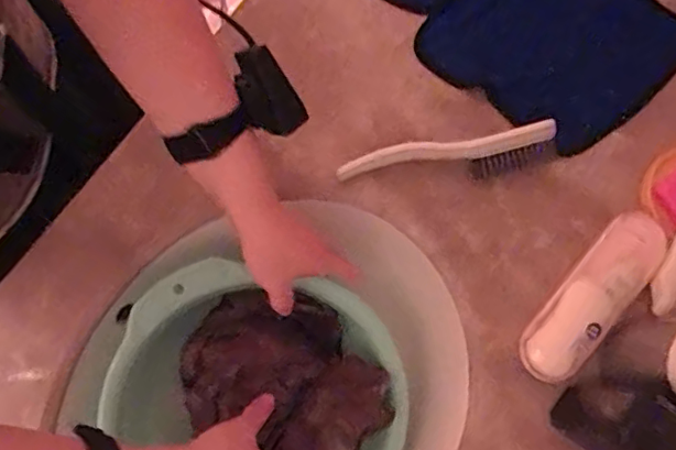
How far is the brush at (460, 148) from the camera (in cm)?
56.8
